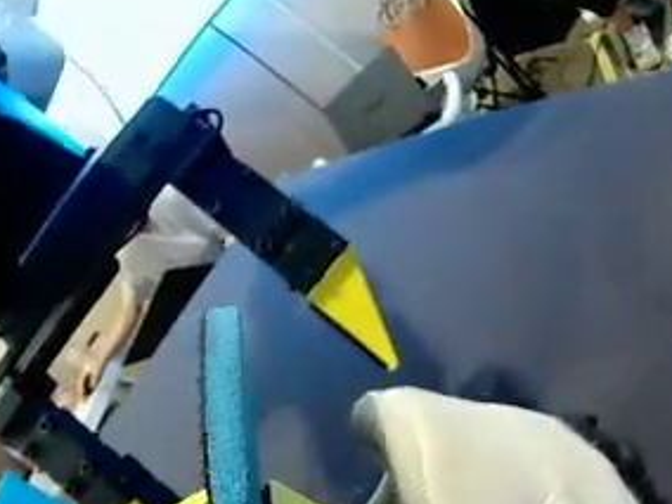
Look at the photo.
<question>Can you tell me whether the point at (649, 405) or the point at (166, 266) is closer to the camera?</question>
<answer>The point at (649, 405)</answer>
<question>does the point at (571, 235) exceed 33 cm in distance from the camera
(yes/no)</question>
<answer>No</answer>
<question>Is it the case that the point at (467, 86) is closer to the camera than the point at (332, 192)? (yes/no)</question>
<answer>No</answer>
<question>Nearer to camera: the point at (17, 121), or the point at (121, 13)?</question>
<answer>The point at (17, 121)</answer>
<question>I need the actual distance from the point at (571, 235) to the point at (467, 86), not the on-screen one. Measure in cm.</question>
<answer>149.5 cm</answer>
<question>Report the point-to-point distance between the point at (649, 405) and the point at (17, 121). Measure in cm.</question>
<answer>23.0 cm</answer>
